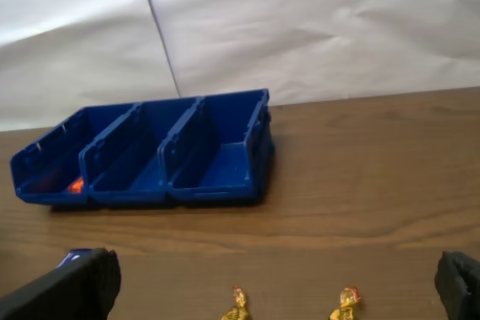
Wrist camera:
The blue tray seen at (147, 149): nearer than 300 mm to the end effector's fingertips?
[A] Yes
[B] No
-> [B]
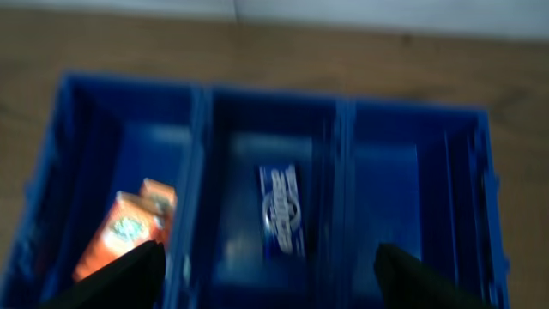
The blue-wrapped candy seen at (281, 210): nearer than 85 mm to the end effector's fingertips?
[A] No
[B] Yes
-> [A]
